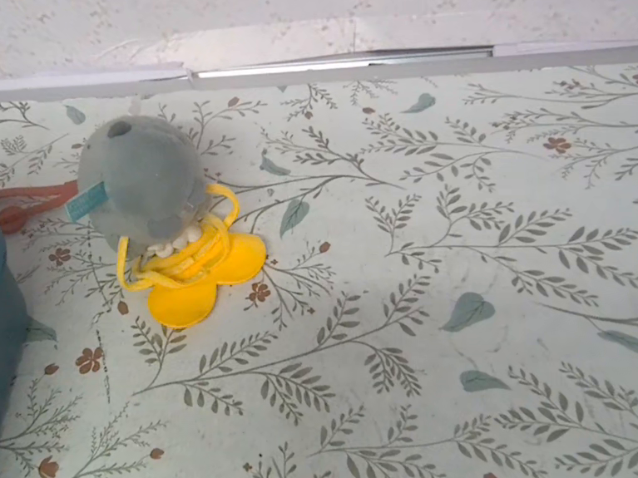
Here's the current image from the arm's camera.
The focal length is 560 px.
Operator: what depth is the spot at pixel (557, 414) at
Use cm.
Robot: 30.4
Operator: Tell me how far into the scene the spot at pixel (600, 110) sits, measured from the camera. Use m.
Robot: 0.435
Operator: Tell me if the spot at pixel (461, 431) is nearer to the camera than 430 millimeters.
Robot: yes
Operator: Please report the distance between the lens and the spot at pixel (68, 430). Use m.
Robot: 0.282
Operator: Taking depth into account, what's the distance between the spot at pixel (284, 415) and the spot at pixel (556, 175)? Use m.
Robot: 0.231
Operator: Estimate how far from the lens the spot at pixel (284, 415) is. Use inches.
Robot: 11.6
